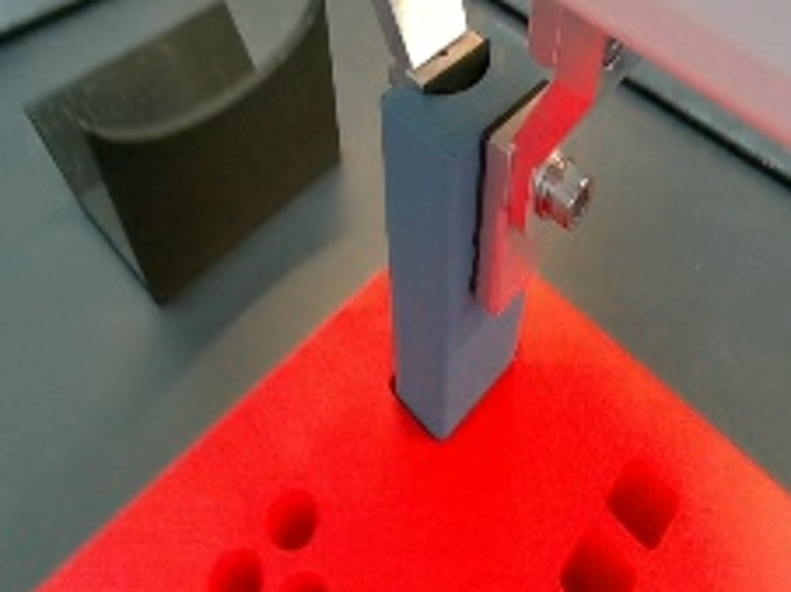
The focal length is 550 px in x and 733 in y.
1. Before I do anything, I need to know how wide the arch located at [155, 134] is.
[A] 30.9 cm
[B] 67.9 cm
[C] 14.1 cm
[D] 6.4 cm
C
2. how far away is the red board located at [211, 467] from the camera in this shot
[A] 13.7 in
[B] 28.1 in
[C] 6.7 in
C
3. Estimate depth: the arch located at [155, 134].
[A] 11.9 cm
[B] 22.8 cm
B
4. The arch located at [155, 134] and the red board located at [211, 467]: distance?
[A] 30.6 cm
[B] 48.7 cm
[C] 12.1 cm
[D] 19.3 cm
C
